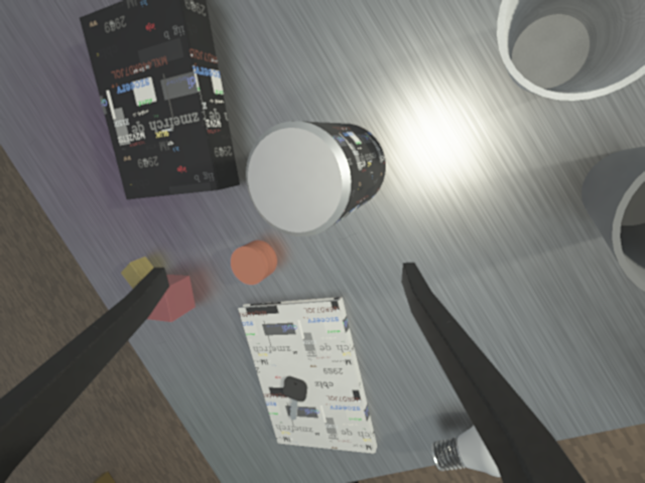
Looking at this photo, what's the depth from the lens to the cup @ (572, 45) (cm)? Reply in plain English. The depth at the cup @ (572, 45) is 25.0 centimetres.
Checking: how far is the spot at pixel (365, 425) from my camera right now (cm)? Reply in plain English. The camera sees the spot at pixel (365, 425) at a depth of 39.2 centimetres.
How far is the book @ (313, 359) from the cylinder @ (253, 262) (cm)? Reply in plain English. Straight-line distance, the book @ (313, 359) to the cylinder @ (253, 262): 12.2 centimetres.
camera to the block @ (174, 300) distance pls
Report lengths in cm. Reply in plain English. The z-distance from the camera to the block @ (174, 300) is 41.8 centimetres.
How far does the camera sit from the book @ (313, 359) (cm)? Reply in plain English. In camera coordinates, the book @ (313, 359) has a depth of 39.3 centimetres.
